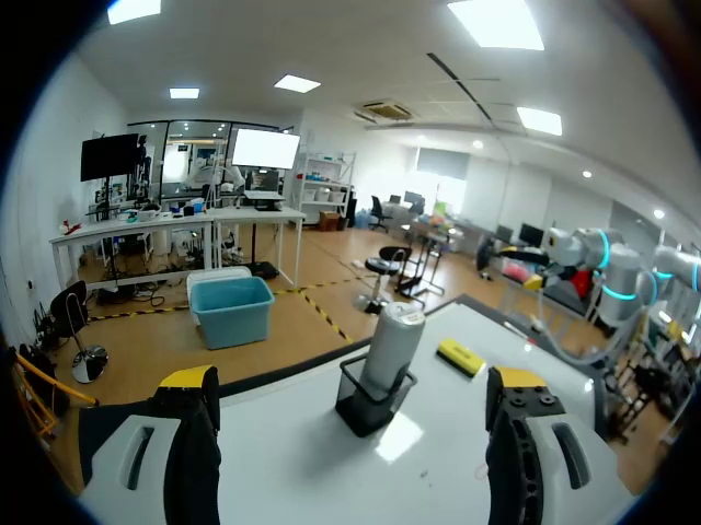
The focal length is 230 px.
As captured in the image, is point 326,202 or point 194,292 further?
point 326,202

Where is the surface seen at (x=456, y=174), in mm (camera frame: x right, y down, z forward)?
(2194, -2113, 4445)

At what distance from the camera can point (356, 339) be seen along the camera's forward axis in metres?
1.706

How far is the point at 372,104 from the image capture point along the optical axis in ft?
10.721

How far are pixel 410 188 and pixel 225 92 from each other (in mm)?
4698

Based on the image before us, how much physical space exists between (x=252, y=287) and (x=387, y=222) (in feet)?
14.497

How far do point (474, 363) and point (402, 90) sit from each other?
11.460 ft

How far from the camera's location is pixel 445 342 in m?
0.473

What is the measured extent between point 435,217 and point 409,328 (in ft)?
7.297

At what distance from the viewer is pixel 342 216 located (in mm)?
4950

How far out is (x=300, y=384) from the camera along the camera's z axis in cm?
34.3

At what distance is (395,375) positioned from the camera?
0.758 ft

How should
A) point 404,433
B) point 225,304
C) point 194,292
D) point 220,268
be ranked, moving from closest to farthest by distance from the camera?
1. point 404,433
2. point 194,292
3. point 225,304
4. point 220,268

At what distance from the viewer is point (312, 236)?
404.9cm

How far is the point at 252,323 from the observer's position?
1.352m

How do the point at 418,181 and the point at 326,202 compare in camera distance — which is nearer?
the point at 326,202

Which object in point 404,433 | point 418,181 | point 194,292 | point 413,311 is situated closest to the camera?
point 413,311

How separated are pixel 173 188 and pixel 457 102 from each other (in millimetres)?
5574

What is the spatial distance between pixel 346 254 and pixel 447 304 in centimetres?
283.1

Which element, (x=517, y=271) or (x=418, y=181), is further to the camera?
(x=418, y=181)

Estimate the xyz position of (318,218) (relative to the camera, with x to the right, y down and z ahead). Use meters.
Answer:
(-0.803, -1.114, 4.800)

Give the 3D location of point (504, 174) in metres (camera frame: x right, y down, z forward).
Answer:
(2.947, -1.916, 3.640)

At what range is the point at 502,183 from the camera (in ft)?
12.195
